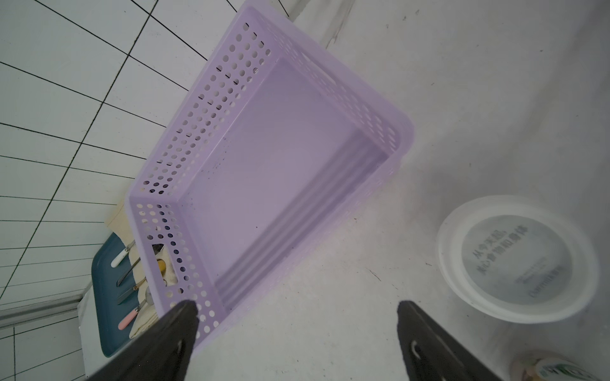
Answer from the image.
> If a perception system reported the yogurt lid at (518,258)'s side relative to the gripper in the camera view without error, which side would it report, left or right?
right
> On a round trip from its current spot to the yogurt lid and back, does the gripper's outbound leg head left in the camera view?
no
